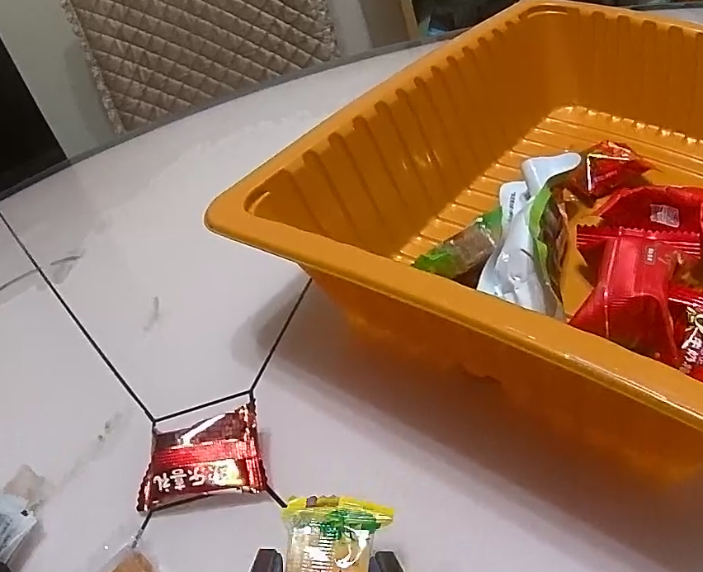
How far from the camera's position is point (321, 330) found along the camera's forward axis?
0.871 feet

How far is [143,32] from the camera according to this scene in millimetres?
985

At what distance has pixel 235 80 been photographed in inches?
41.76

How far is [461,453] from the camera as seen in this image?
8.00 inches

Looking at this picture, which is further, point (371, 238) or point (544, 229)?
point (371, 238)

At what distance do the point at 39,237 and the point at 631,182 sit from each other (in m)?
0.39

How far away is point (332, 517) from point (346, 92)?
378 millimetres

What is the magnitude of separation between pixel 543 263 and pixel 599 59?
0.19m

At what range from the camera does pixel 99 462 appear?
0.785ft

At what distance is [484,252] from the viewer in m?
0.25

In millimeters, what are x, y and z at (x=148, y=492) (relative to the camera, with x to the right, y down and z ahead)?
(-76, 75, 213)

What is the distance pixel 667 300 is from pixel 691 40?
0.628 ft

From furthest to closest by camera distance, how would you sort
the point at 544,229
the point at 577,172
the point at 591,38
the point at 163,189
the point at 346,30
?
the point at 346,30
the point at 163,189
the point at 591,38
the point at 577,172
the point at 544,229

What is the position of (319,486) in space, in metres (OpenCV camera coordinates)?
(-0.011, 0.069, 0.207)

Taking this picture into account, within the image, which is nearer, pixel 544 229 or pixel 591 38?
pixel 544 229

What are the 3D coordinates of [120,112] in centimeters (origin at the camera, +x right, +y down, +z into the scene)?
(-41.1, -33.3, 105.2)

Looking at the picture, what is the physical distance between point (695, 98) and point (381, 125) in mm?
188

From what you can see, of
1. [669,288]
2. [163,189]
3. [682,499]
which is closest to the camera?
[682,499]

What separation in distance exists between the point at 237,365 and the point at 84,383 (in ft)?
0.28

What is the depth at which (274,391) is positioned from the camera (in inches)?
9.66

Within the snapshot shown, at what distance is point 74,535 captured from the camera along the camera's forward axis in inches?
8.39

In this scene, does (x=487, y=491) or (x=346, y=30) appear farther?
(x=346, y=30)

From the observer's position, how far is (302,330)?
0.880ft
